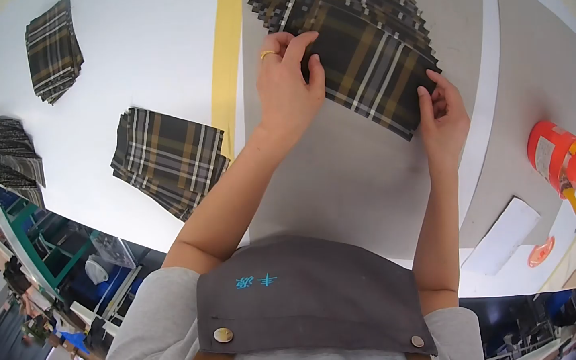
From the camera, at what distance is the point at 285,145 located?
0.289 meters

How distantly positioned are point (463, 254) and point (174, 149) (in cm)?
63.6

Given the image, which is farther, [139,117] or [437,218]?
[139,117]

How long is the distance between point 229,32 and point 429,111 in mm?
300

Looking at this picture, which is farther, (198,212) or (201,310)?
(198,212)

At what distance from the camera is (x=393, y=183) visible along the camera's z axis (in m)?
0.388

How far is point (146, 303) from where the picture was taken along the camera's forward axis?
193 mm

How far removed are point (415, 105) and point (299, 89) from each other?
18.2 centimetres

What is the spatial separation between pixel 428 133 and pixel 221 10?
0.334m

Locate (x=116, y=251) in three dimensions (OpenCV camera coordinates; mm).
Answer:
(-905, 367, 1037)

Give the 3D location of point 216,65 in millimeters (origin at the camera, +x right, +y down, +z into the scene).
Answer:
(-102, -172, 328)

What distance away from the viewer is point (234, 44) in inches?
12.26

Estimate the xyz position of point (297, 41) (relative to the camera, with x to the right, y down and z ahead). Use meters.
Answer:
(0.013, -0.162, 0.257)

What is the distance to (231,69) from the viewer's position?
0.328 m

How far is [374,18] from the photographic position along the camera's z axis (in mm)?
264

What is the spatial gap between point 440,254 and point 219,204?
321 mm

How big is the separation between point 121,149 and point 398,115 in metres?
0.489

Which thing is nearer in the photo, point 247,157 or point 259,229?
point 247,157

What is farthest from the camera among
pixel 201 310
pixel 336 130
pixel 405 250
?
pixel 405 250

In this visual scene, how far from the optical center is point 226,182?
0.972ft

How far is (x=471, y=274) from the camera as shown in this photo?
1.510ft

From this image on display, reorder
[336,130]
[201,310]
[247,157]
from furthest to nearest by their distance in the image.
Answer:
[336,130], [247,157], [201,310]

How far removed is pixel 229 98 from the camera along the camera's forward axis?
350 mm
